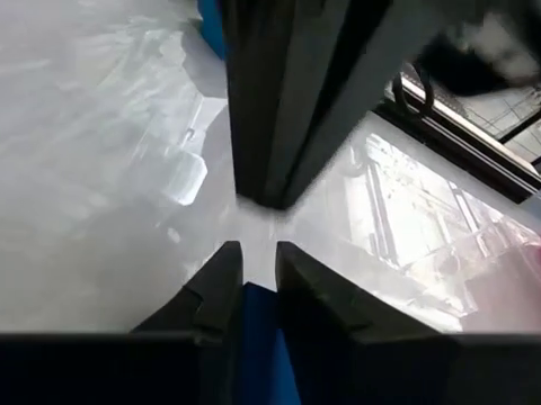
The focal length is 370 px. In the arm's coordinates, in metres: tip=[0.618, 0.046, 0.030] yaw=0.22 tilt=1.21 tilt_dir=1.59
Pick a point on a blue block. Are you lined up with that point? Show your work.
Blue block: pixel (258, 326)
Going straight down, the gripper lands at: (221, 300)
Error right in the image ≈ -0.003 m
Error up in the image ≈ -0.022 m
Image right, in the arm's axes = (cos(yaw), sin(yaw)) = (cos(0.22), sin(0.22)) = (0.976, 0.218)
Image up, in the arm's axes = (-sin(yaw), cos(yaw)) = (-0.218, 0.976)
Move = error right × image right + error up × image up = -0.003 × (0.976, 0.218) + (-0.022) × (-0.218, 0.976) = (0.002, -0.022) m
Target = tip + move = (0.618, 0.046) + (0.002, -0.022) = (0.620, 0.024) m
Distance to move = √(0.002² + (-0.022)²) = 0.022 m
Lined up (within 0.02 m)? 0.022 ≥ 0.02, so no
